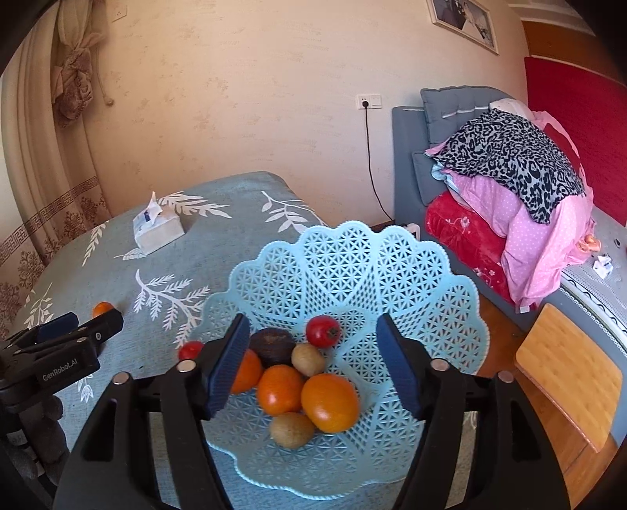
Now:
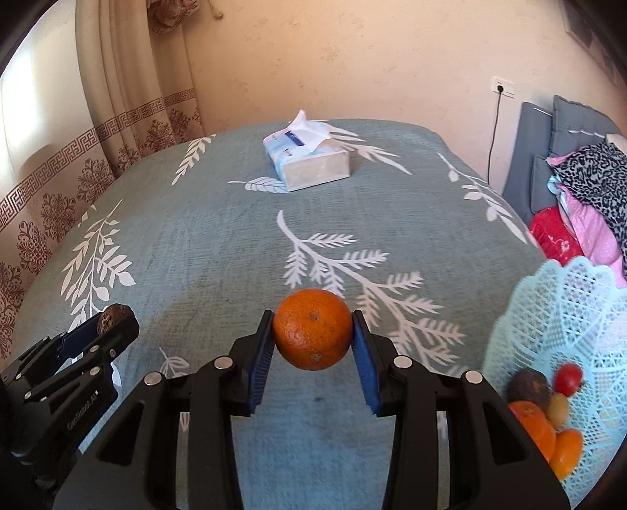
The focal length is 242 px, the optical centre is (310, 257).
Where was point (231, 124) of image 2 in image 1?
[131, 204]
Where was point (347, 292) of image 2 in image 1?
[162, 307]
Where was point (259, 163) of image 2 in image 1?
[134, 239]
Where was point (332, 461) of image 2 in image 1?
hidden
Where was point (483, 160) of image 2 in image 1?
[364, 175]
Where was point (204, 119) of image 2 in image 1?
[109, 203]
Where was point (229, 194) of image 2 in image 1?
[112, 266]
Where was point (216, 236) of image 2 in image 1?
[104, 294]
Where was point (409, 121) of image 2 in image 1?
[281, 163]
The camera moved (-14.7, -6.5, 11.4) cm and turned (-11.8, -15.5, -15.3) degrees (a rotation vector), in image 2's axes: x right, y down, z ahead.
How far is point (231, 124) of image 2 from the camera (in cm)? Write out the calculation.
Match in image 1: (131, 204)
Lens distortion: too large to triangulate
Depth by eye ≈ 97.5 cm
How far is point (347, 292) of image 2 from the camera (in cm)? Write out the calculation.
Match in image 1: (162, 307)
Lens distortion: too large to triangulate
Depth by eye ≈ 19.8 cm
